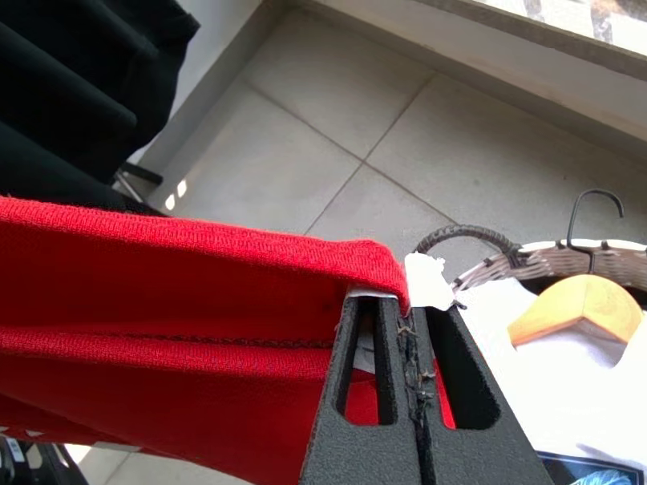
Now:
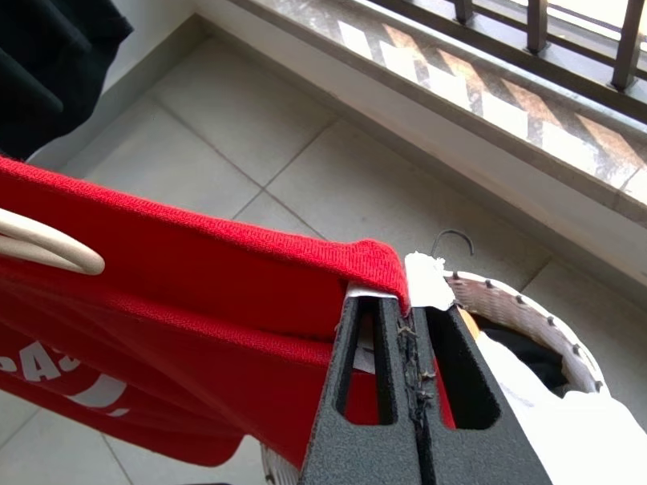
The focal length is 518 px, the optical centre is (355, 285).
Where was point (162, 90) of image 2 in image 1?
[252, 72]
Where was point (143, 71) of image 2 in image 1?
[231, 56]
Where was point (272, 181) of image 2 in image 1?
[372, 152]
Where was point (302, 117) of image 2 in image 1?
[397, 78]
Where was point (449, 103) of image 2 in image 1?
[573, 35]
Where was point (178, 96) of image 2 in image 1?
[268, 76]
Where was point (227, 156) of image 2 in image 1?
[322, 132]
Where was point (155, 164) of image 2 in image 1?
[253, 149]
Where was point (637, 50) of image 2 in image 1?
out of view
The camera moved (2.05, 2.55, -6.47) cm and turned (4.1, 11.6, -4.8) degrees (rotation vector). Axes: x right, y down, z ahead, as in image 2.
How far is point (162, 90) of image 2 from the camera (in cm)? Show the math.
In image 1: (252, 72)
Lens distortion: small
Corrected for the turn = (252, 72) rotated by (-4.1, -11.6, 4.8) degrees = (159, 91)
Disparity in x = 159 - 162 = -3 px, too small to triangulate
Estimated depth ~ 151.7 cm
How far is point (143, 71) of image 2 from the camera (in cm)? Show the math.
In image 1: (231, 56)
Lens distortion: small
Corrected for the turn = (231, 56) rotated by (-4.1, -11.6, 4.8) degrees = (138, 71)
Disparity in x = 138 - 143 = -5 px, too small to triangulate
Estimated depth ~ 150.5 cm
